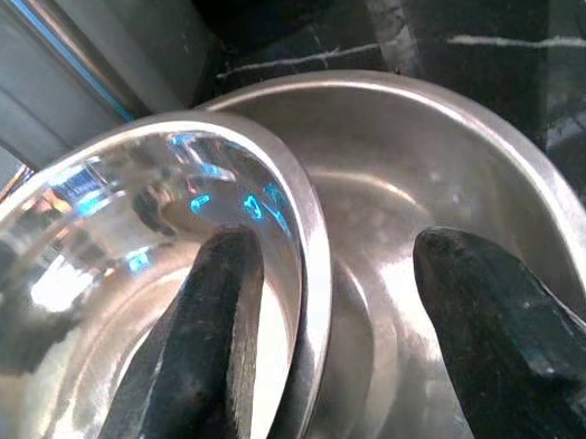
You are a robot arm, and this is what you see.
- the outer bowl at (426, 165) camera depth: 138 mm.
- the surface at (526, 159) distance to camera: 107 mm.
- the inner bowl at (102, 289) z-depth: 168 mm.
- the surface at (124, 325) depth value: 170 mm.
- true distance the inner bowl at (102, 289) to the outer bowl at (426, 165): 125 mm.
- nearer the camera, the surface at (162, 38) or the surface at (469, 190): The surface at (469, 190).
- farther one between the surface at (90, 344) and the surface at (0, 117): The surface at (0, 117).
